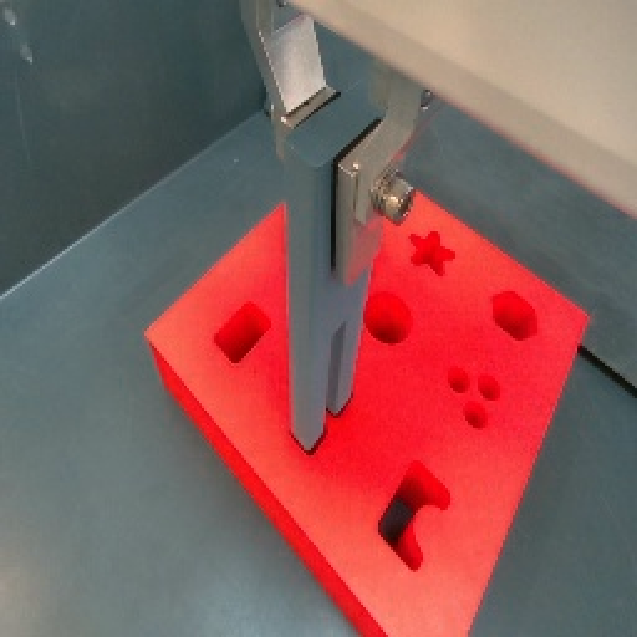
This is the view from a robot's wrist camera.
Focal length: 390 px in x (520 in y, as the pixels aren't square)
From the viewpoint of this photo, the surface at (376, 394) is 25 centimetres away.
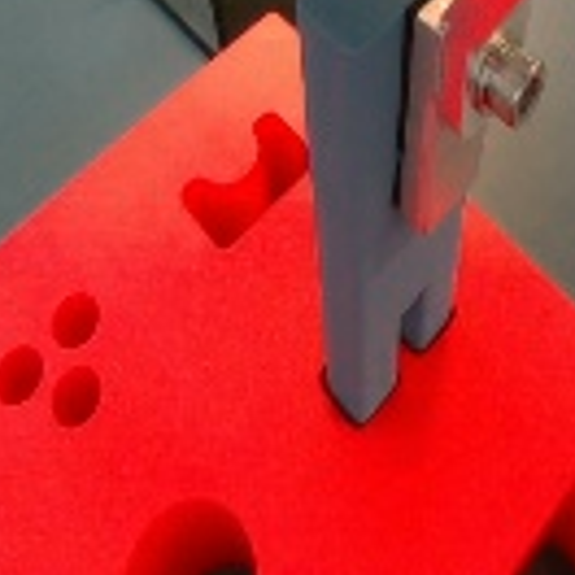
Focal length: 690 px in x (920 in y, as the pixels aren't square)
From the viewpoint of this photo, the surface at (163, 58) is 33 centimetres away.
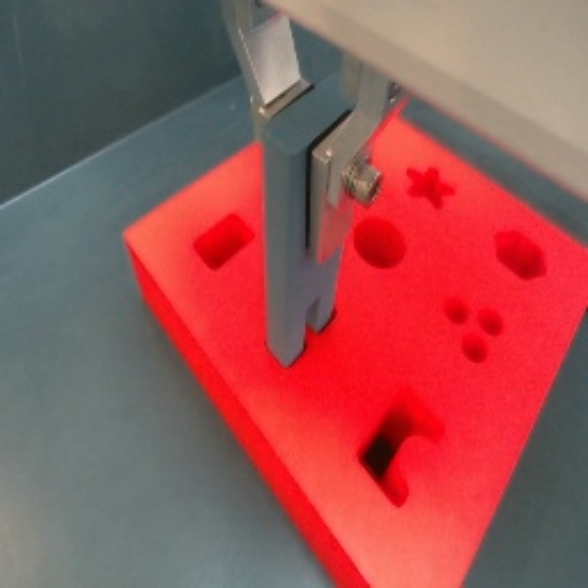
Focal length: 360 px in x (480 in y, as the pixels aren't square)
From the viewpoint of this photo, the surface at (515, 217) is 25 centimetres away.
